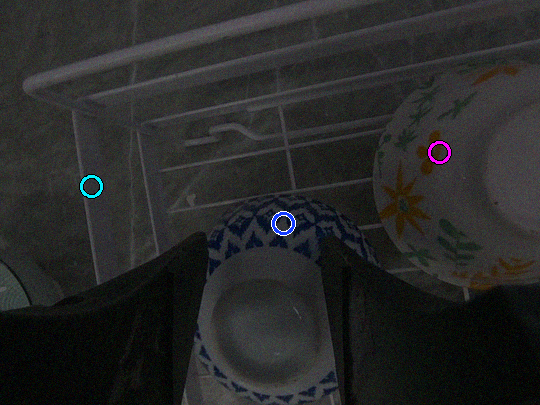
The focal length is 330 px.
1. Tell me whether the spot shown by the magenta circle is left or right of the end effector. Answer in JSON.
{"result": "right"}
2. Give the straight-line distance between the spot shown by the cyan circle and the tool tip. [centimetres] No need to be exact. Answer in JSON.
{"result_cm": 8}
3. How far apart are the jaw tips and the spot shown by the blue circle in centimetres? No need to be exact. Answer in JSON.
{"result_cm": 1}
